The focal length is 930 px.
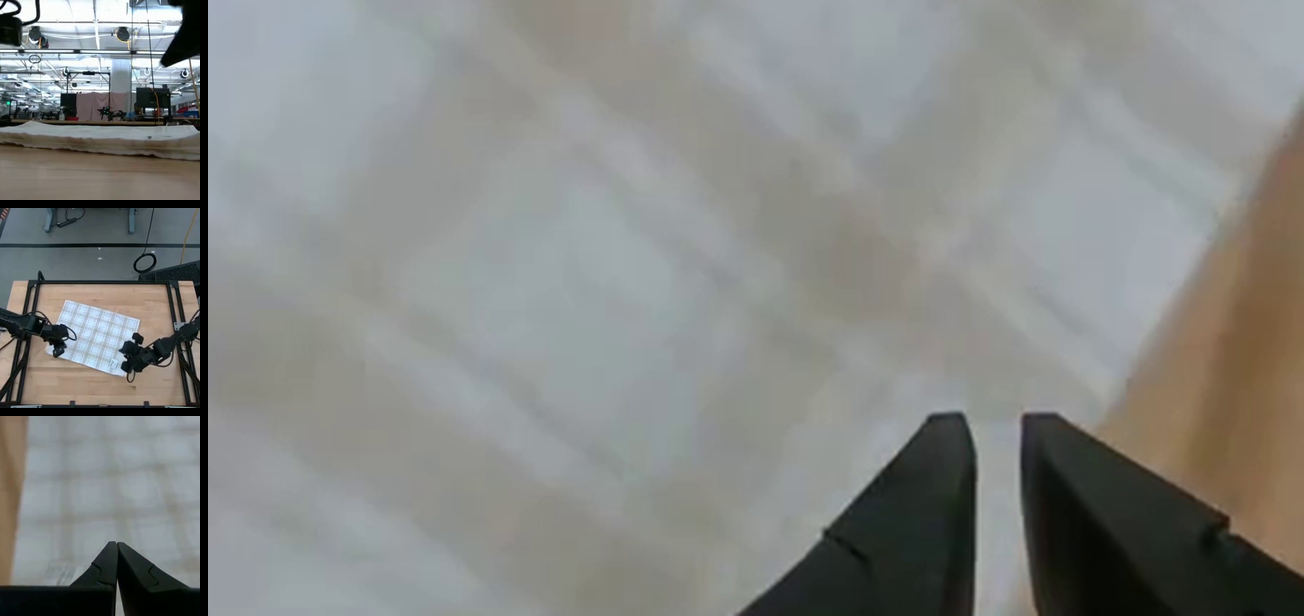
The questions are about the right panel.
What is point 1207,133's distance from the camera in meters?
0.207

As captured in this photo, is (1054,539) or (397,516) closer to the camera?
(1054,539)

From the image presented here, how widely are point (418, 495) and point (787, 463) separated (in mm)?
66

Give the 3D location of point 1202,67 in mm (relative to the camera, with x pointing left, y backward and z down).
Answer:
(-106, -206, -57)

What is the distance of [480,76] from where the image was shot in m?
0.174

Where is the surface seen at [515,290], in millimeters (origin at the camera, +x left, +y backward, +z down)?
(42, -176, -3)

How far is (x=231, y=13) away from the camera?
0.167m

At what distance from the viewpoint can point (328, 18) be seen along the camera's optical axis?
0.556 ft

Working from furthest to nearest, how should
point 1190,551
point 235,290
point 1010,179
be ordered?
1. point 1010,179
2. point 235,290
3. point 1190,551

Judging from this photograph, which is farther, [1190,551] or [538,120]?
[538,120]

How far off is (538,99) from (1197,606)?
0.148 metres

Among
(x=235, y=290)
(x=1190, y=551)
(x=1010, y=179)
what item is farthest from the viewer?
(x=1010, y=179)

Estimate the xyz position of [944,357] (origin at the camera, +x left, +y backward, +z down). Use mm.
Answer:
(-40, -193, 10)

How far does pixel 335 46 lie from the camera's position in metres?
0.169

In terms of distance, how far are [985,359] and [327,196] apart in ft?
0.417

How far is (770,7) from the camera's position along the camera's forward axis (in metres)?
0.184

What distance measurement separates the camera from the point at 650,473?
0.595 ft

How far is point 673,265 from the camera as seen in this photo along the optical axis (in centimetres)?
18.2

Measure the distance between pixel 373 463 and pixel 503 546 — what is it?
0.087ft

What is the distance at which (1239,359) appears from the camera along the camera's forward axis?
0.691 feet

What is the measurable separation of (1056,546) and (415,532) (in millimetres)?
126

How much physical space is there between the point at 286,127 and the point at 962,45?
126 millimetres

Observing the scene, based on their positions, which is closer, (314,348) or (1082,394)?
(314,348)
